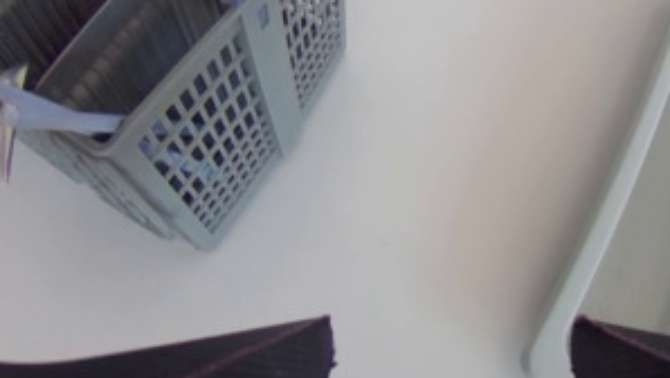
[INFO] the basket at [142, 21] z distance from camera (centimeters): 19.8
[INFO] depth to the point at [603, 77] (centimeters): 28.0
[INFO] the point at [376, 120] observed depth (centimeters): 27.8
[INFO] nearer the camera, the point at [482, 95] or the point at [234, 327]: point at [234, 327]
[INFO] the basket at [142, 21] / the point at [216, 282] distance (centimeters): 12.7
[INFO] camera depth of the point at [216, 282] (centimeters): 24.9
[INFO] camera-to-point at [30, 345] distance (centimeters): 24.3
